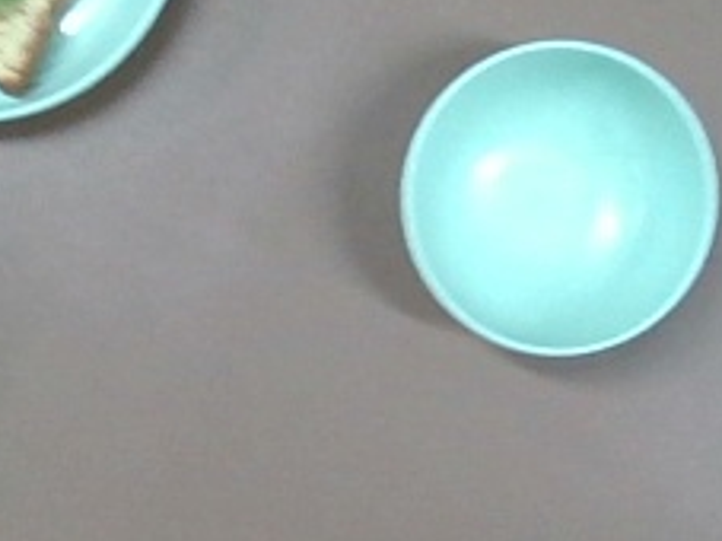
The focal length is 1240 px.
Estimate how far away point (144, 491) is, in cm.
59.2
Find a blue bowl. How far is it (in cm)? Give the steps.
Position in the image: (558, 202)
Opposite edges: (402, 198), (717, 198)
Size in the image = 717 - 402 = 315 px
Real size ≈ 13.7 cm
Distance from the camera = focal length × real size / size in the image = 1240 × 13.7 / 315 = 53.9 cm
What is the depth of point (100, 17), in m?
0.57
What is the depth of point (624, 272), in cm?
56.3
